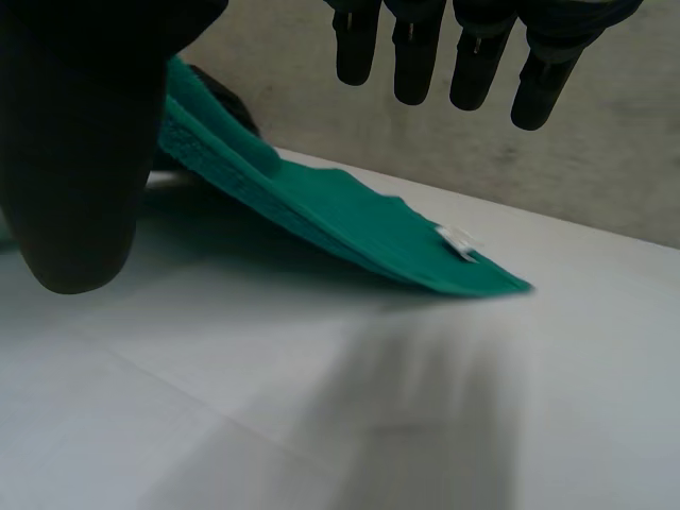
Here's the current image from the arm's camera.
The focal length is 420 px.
Say which is more distant from the camera: point [464, 149] or the small white label seen at [460, 240]. Point [464, 149]
how much further back is point [573, 148] compared to point [84, 401]
A rough figure will do. Write numbers in words. Three hundred sixty-nine millimetres
How much distance separates the camera from point [635, 447]? A rough figure will do. Write numbers in words. Two hundred four millimetres
Roughly how far is the small white label seen at [460, 240] from point [573, 148] in the actual scene? A rough figure will do. Write numbers in words. Two hundred sixty-six millimetres
What depth does the camera see point [407, 460] at? A rough figure will do. Write numbers in words. One hundred eighty-three millimetres
In this picture, how far from the camera is point [462, 165]? A rough figure will do. Write numbers in words. Six hundred thirty-six millimetres
camera to point [658, 19] distance pls
A rough figure will do. Write numbers in words. Four hundred seventy-three millimetres
